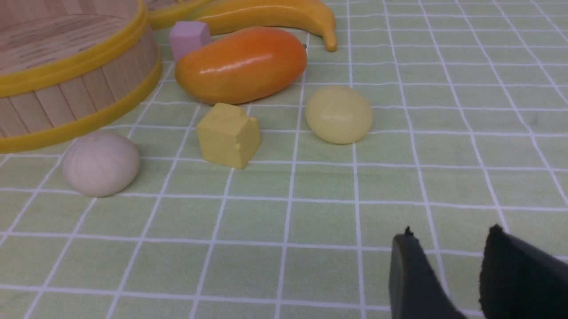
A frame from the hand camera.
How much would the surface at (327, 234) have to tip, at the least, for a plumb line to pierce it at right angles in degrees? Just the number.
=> 0
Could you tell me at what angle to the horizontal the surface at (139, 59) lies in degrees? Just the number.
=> 88
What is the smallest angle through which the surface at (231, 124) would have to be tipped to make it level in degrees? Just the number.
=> 2
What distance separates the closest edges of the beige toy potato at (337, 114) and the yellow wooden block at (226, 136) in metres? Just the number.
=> 0.039
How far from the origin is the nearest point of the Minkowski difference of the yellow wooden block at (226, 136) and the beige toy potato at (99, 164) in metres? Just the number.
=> 0.044
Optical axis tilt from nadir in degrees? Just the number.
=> 48
